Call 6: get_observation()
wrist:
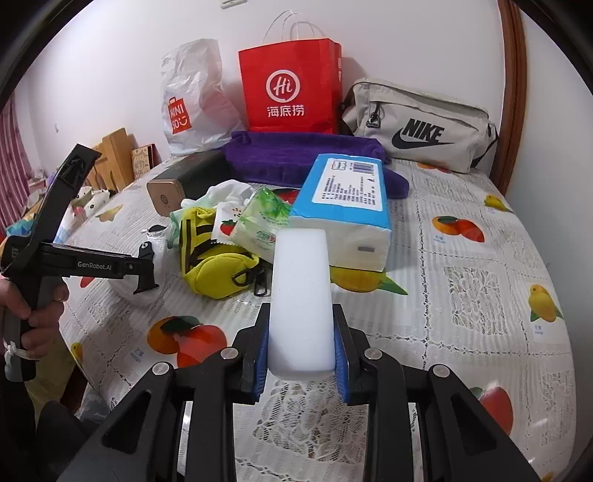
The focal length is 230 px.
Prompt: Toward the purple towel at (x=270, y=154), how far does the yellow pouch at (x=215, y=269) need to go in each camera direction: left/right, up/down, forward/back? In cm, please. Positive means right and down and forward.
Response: (+0, -23, +28)

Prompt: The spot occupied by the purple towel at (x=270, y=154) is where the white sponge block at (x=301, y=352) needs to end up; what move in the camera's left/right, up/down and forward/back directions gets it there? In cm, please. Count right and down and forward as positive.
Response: (-7, -25, +38)

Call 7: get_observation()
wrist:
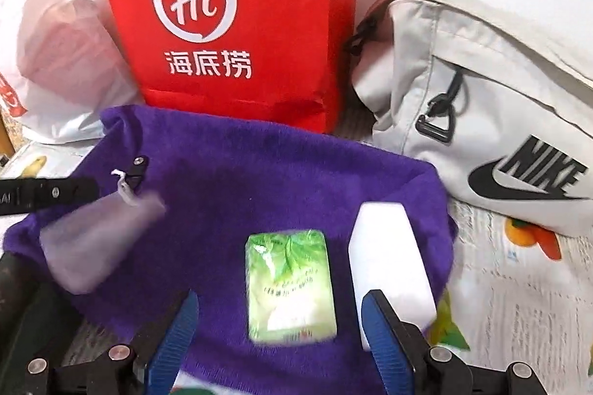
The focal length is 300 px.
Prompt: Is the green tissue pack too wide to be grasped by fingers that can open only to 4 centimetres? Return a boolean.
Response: True

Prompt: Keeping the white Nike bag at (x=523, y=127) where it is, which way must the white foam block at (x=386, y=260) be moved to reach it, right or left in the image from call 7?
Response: right

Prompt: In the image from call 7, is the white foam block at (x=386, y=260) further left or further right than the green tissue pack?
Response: right

